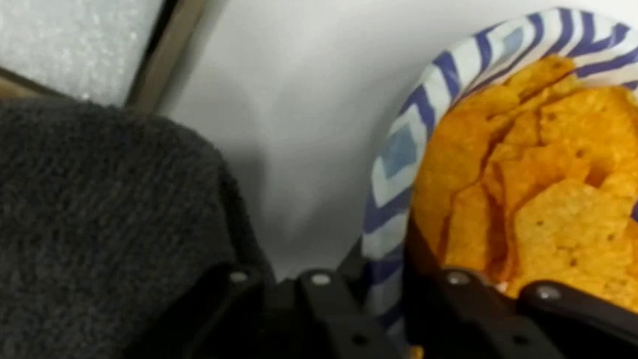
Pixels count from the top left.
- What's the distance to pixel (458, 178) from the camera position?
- 6.6 inches.
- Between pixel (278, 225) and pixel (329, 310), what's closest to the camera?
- Pixel (329, 310).
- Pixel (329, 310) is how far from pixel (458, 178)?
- 3.0 inches.
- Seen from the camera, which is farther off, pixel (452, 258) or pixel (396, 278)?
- Pixel (452, 258).
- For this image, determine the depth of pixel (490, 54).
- 5.9 inches.
